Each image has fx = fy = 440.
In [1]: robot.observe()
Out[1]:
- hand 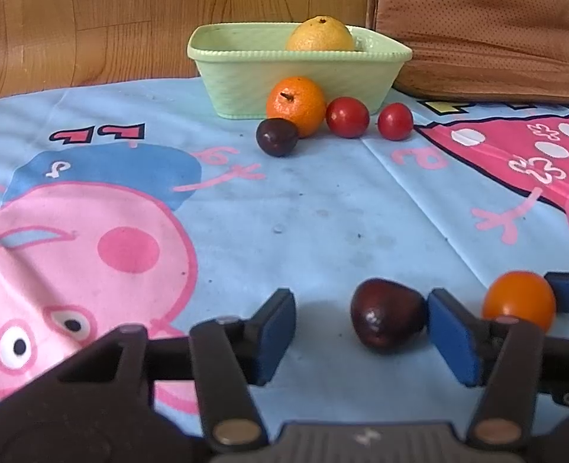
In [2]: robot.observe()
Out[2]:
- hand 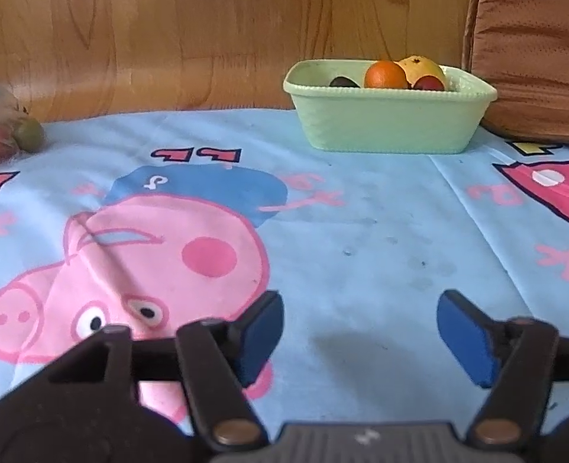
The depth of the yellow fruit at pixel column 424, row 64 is 382 mm.
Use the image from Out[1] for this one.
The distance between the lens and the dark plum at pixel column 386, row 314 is 143 mm.
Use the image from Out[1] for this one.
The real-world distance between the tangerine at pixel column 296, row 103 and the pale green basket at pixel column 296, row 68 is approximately 31 mm.
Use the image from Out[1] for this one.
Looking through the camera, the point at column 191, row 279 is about 184 mm away.
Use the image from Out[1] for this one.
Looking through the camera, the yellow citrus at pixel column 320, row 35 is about 370 mm away.
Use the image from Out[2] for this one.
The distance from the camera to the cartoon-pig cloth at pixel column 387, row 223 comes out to 246 mm.
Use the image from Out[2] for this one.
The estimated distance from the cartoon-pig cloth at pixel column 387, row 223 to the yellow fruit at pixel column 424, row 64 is 217 mm.
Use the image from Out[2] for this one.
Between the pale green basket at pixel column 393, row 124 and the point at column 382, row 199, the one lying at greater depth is the pale green basket at pixel column 393, row 124.
